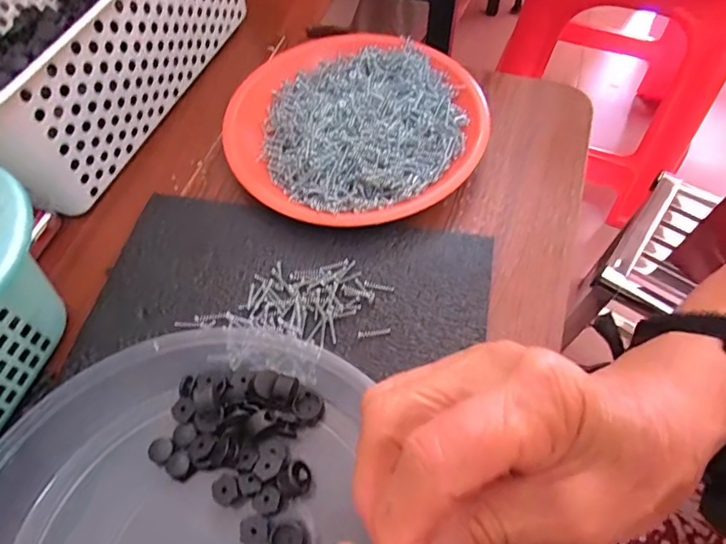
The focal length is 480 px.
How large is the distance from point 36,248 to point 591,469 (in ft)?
1.197

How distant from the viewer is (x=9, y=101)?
10.74 inches

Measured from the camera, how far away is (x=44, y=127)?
11.69 inches

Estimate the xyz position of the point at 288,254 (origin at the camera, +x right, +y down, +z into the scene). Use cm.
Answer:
(-5.0, -1.2, 32.6)

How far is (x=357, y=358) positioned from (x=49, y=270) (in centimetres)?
22.5

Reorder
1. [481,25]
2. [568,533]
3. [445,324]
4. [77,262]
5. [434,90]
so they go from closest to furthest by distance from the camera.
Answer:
[568,533]
[445,324]
[77,262]
[434,90]
[481,25]

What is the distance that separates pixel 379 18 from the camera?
89.6 cm

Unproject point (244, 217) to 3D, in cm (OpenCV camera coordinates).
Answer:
(-8.4, -3.9, 34.5)

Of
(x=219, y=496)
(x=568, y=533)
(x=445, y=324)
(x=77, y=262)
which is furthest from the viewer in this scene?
(x=77, y=262)

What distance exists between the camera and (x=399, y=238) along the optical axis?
331 mm

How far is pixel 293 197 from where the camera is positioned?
0.338 m

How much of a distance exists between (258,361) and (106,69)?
0.221 meters

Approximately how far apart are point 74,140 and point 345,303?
21.1cm

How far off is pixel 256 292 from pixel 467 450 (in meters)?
0.204

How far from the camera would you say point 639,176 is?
847 mm

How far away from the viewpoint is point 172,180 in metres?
0.379

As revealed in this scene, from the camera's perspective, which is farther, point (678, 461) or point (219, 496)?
point (219, 496)

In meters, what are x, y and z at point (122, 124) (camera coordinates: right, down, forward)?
(-0.178, -0.110, 0.359)

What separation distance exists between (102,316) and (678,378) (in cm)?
31.9

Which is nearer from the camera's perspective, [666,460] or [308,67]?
[666,460]

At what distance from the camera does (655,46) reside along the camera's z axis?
983mm

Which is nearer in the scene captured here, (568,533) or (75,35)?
(568,533)

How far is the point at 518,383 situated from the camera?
5.64 inches
